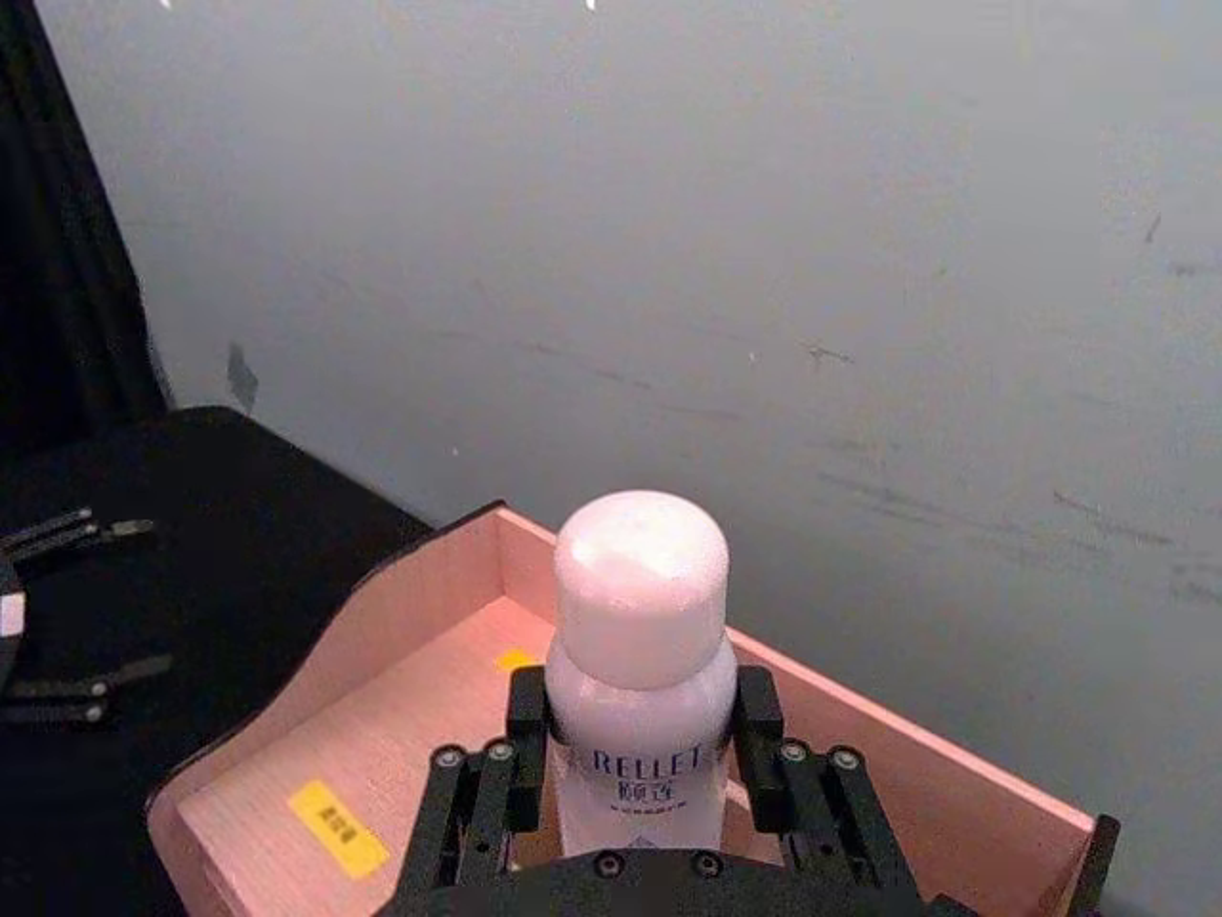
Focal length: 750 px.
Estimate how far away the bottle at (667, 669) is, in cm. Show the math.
Real size ≈ 3.7 cm
Endpoints: (546, 675), (735, 667)
Apparent size = √((735 − 546)² + (675 − 667)²) = 189 px
Distance = focal length × real size ÷ apparent size = 750 × 3.7 ÷ 189 = 14.7 cm
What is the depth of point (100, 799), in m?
0.386
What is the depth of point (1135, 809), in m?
0.316
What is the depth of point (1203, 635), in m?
0.273
